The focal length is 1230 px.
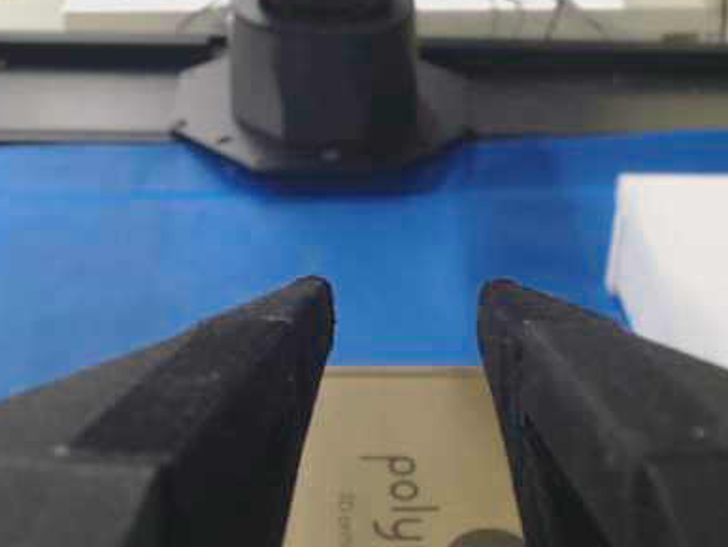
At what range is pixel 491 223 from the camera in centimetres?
53.7

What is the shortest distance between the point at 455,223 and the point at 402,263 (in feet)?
0.14

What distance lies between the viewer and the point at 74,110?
627 mm

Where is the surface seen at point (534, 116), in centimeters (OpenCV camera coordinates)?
(8.8, -8.2, 63.2)

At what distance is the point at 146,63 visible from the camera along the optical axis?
68.1cm

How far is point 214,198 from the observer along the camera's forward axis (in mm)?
549

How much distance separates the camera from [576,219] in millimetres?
541

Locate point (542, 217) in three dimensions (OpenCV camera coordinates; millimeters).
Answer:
(79, -25, 542)

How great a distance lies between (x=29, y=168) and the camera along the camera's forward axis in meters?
0.57

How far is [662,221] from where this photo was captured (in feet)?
1.47

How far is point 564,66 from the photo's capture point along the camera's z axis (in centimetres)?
68.3

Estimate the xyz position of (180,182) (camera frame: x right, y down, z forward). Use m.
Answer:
(-0.084, -0.042, 0.562)

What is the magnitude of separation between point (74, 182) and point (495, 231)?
19.2 centimetres

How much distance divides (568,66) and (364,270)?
0.24m

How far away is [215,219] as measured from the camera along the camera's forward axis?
0.53 meters

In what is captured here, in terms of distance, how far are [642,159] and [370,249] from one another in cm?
16.1
